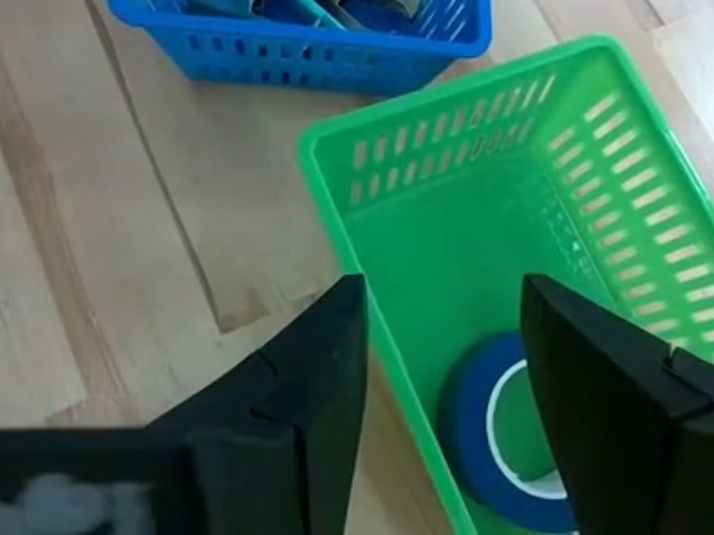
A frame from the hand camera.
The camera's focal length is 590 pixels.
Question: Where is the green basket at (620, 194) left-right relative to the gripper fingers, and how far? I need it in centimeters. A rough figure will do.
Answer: 7cm right

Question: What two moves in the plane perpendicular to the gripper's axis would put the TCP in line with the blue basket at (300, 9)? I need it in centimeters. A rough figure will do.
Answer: 5cm left and 5cm up

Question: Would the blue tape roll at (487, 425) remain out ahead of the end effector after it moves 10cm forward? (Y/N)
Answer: N

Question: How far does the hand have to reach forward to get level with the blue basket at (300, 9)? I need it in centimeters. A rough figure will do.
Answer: 13cm

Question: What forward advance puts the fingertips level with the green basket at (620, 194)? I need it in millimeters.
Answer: 102mm

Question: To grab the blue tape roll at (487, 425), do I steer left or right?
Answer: right

